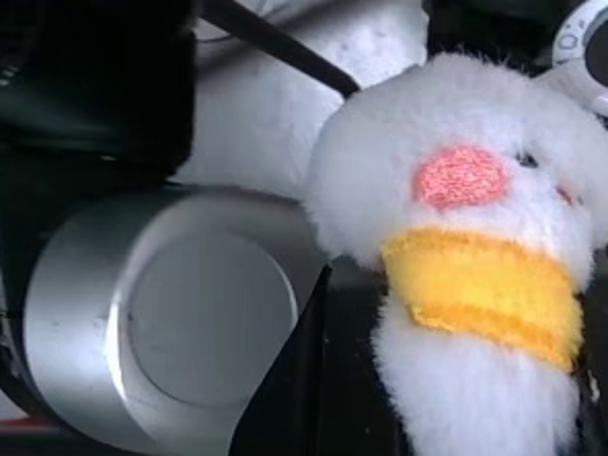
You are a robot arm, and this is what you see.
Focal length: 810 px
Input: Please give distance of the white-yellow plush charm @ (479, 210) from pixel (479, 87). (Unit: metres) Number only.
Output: 0.018
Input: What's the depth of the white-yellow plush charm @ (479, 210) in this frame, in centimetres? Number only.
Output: 7.2
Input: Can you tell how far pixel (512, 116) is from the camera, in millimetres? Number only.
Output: 81
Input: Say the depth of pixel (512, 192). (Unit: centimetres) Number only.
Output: 7.4
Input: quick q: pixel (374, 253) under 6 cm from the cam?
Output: No.
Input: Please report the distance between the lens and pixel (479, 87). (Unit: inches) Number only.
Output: 3.3
